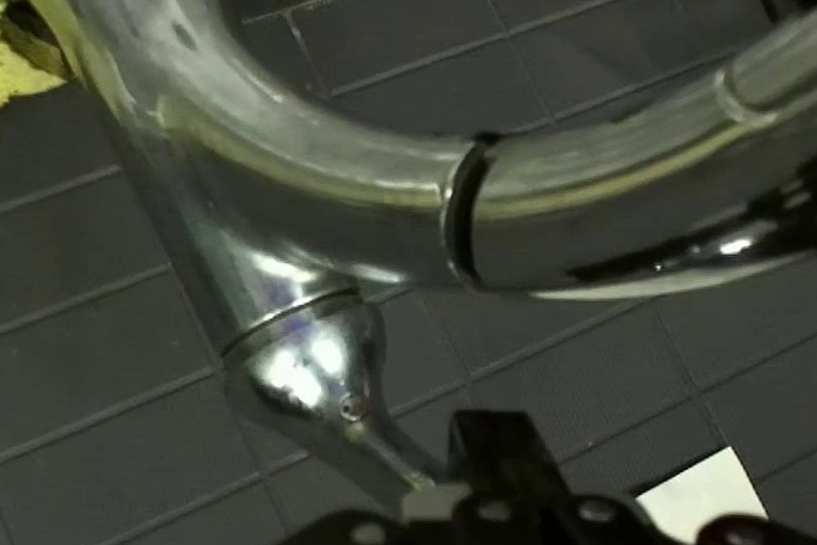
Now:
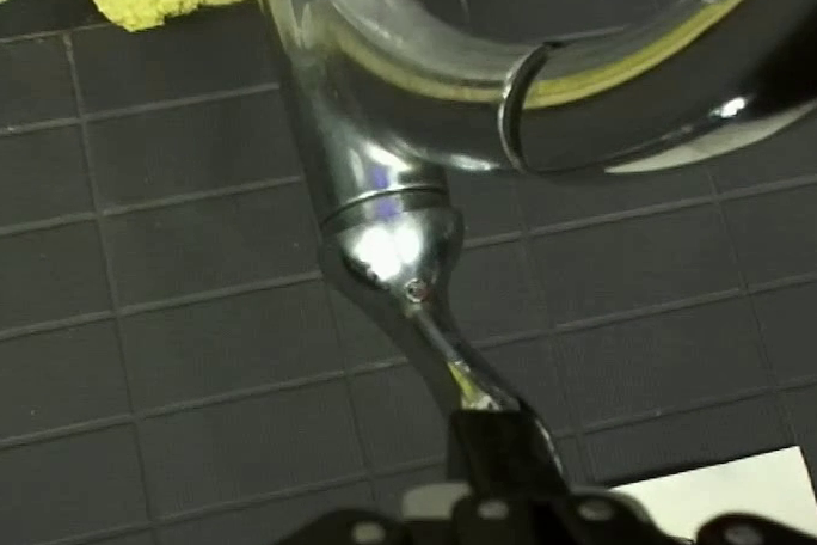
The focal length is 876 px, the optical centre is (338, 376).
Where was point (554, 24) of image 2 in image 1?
[399, 57]
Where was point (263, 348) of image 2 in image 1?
[164, 467]
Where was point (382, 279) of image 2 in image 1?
[310, 403]
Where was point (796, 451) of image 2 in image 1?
[729, 451]
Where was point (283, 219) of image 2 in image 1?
[156, 317]
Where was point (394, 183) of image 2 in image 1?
[300, 296]
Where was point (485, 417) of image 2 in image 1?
on the gripper
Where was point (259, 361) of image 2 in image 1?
[163, 483]
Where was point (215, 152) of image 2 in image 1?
[62, 256]
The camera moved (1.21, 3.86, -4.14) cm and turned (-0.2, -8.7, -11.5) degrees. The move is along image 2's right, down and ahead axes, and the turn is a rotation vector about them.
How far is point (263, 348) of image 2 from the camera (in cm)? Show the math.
In image 1: (164, 467)
Lens distortion: small
Without the rotation = (164, 467) rotated by (0.2, 8.7, 11.5) degrees = (284, 440)
Shift in y = 440 − 348 = 92 px
Pixels from centre = 440 − 376 = 64 px
Depth = (focal length × move down − pixels from centre × move ahead) / shift = (876 × 3.86 − 64 × (-4.14)) / 92 = (3381.36 − (-264.96)) / 92 = 3646.32 / 92 = 39.6 cm
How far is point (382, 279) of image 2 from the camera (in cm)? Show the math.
In image 1: (310, 403)
Lens distortion: small
Without the rotation = (310, 403) rotated by (0.2, 8.7, 11.5) degrees = (438, 407)
Shift in y = 407 − 279 = 128 px
Pixels from centre = 407 − 376 = 31 px
Depth = (focal length × move down − pixels from centre × move ahead) / shift = (876 × 3.86 − 31 × (-4.14)) / 128 = (3381.36 − (-128.34)) / 128 = 3509.7 / 128 = 27.4 cm
